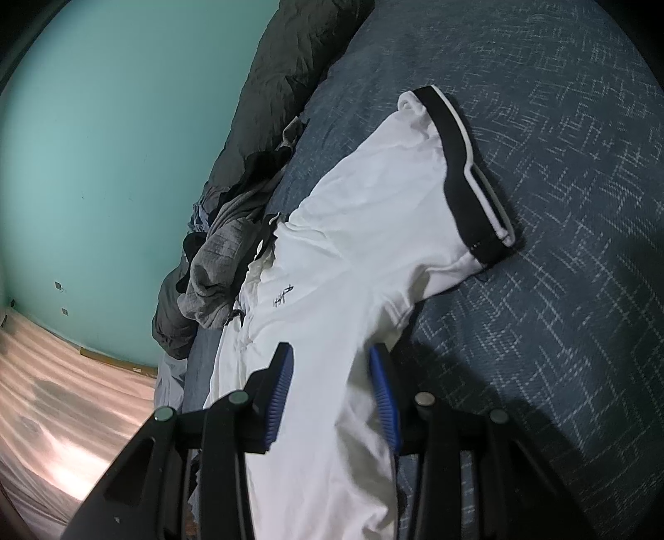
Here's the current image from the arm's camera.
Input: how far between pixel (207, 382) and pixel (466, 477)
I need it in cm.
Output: 75.7 cm.
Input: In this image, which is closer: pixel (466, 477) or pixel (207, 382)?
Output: Pixel (466, 477).
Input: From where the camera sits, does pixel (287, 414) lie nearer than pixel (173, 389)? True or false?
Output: True.
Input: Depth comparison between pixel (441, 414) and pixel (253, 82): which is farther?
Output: Pixel (253, 82).
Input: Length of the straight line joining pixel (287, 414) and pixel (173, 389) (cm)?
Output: 150.6 cm.
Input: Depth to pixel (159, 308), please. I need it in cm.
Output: 124.0 cm.
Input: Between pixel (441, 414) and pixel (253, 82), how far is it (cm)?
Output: 105.7 cm.
